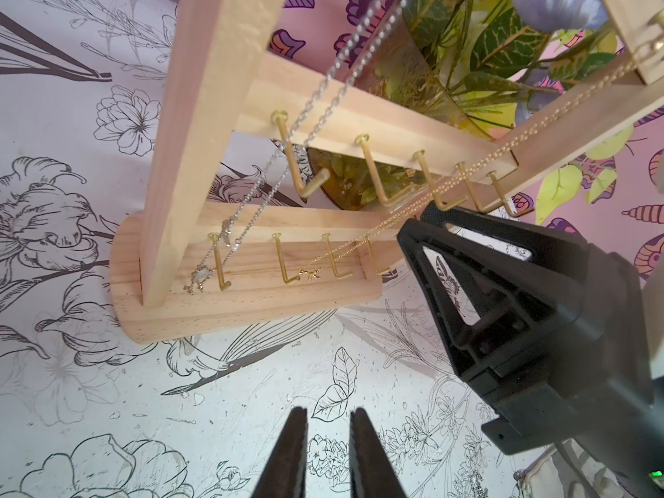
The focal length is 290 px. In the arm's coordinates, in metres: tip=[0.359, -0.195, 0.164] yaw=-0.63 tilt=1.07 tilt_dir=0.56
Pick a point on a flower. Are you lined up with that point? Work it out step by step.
Flower: pixel (127, 112)
Spot straight below the gripper: (331, 424)
Offset right in the picture ≈ -0.110 m
Offset up in the picture ≈ 0.221 m
Picture right, in the arm's axes = (cos(yaw), sin(yaw)) = (cos(-0.63), sin(-0.63)) = (0.808, -0.589)
Picture up, in the arm's axes = (-sin(yaw), cos(yaw)) = (0.589, 0.808)
Move = offset right * picture right + offset up * picture up = -0.110 * (0.808, -0.589) + 0.221 * (0.589, 0.808) = (0.041, 0.243) m
New position = tip + move = (0.359, -0.195) + (0.041, 0.243) = (0.400, 0.048) m
Length of the move = sqrt(0.041^2 + 0.243^2) = 0.246 m
Lined up (within 0.02 m)? 0.246 >= 0.02, so no
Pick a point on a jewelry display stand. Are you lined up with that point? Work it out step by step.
Jewelry display stand: pixel (235, 88)
Spot straight below the gripper: (331, 424)
Offset right in the picture ≈ -0.053 m
Offset up in the picture ≈ 0.071 m
Picture right, in the arm's axes = (cos(yaw), sin(yaw)) = (cos(-0.63), sin(-0.63)) = (0.808, -0.589)
Picture up, in the arm's axes = (-sin(yaw), cos(yaw)) = (0.589, 0.808)
Move = offset right * picture right + offset up * picture up = -0.053 * (0.808, -0.589) + 0.071 * (0.589, 0.808) = (-0.001, 0.089) m
New position = tip + move = (0.359, -0.195) + (-0.001, 0.089) = (0.358, -0.106) m
Length of the move = sqrt((-0.001)^2 + 0.089^2) = 0.089 m
Lined up (within 0.02 m)? 0.089 >= 0.02, so no
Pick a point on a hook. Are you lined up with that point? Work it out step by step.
Hook: pixel (279, 115)
Spot straight below the gripper: (331, 424)
Offset right in the picture ≈ -0.036 m
Offset up in the picture ≈ 0.089 m
Picture right, in the arm's axes = (cos(yaw), sin(yaw)) = (cos(-0.63), sin(-0.63)) = (0.808, -0.589)
Picture up, in the arm's axes = (-sin(yaw), cos(yaw)) = (0.589, 0.808)
Move = offset right * picture right + offset up * picture up = -0.036 * (0.808, -0.589) + 0.089 * (0.589, 0.808) = (0.023, 0.093) m
New position = tip + move = (0.359, -0.195) + (0.023, 0.093) = (0.382, -0.102) m
Length of the move = sqrt(0.023^2 + 0.093^2) = 0.096 m
Lined up (within 0.02 m)? 0.096 >= 0.02, so no
